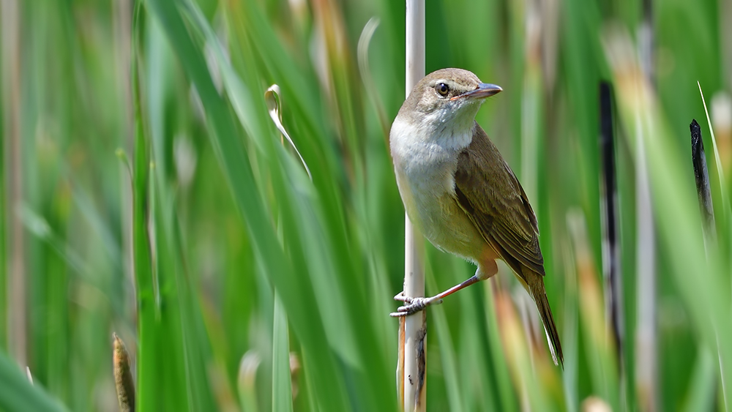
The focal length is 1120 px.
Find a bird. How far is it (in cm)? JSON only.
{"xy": [464, 191], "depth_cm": 57.9}
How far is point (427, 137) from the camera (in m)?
0.567
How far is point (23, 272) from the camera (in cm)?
65.1
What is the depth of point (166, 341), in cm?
46.3
